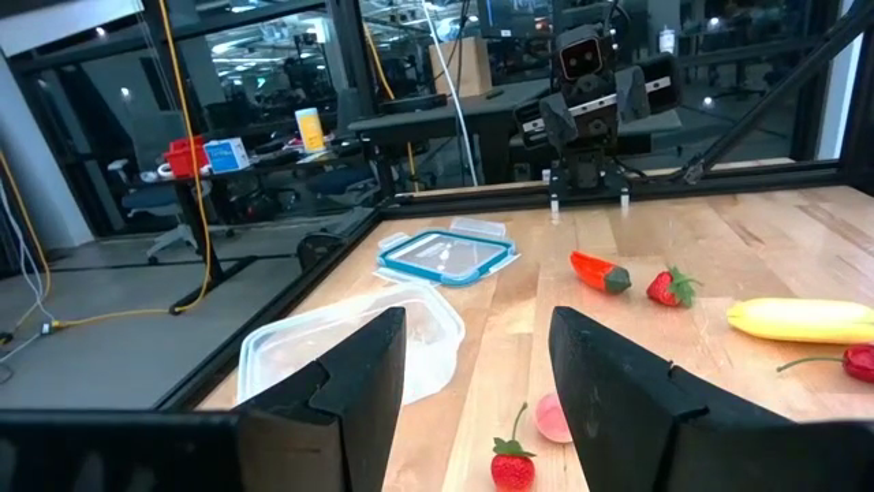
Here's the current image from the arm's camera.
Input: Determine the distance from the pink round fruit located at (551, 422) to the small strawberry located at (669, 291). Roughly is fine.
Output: approximately 196 millimetres
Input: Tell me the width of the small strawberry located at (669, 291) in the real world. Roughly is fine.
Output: approximately 38 millimetres
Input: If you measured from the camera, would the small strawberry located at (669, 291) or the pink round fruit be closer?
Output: the pink round fruit
